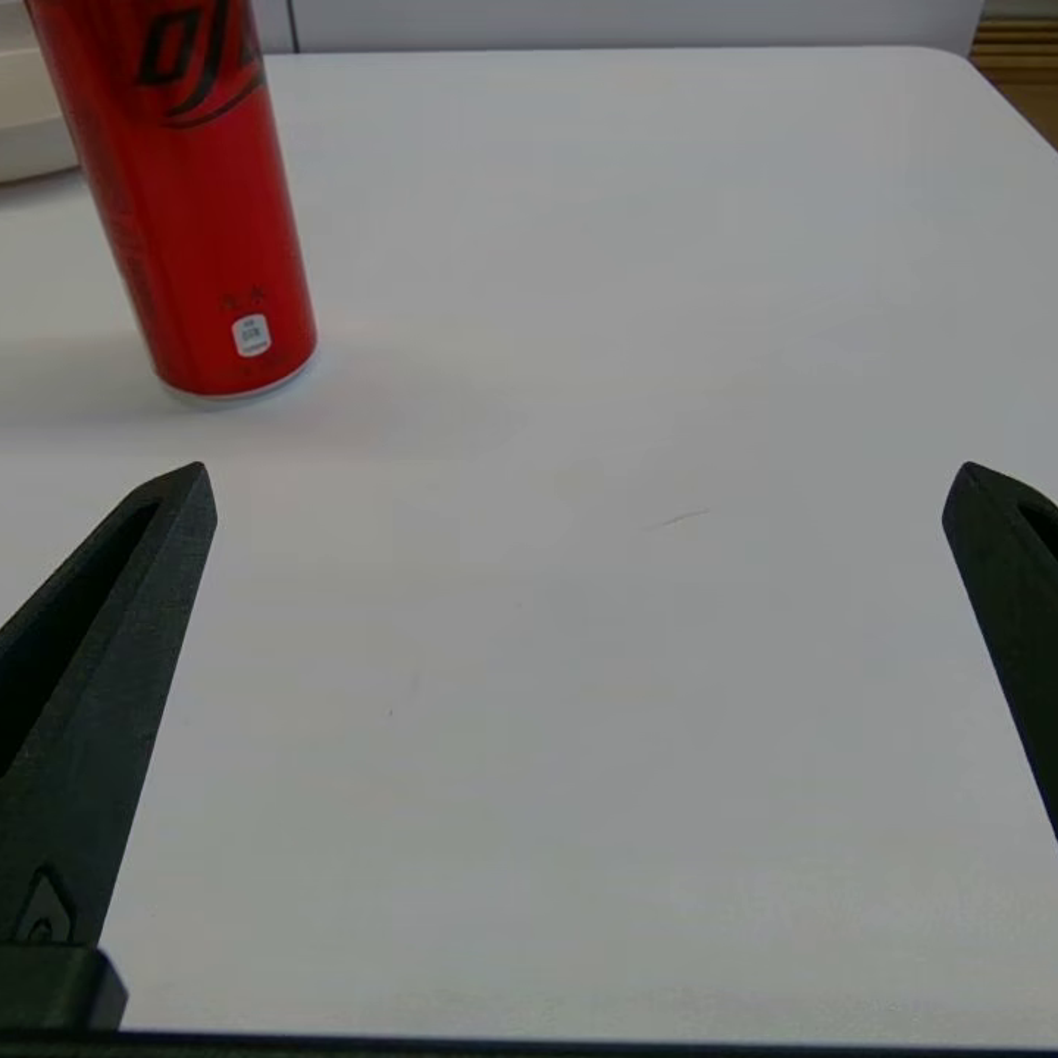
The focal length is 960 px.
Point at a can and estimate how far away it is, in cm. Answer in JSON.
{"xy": [156, 60], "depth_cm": 25.7}
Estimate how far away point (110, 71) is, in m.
0.257
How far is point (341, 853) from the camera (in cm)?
22.6
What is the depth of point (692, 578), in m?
0.281
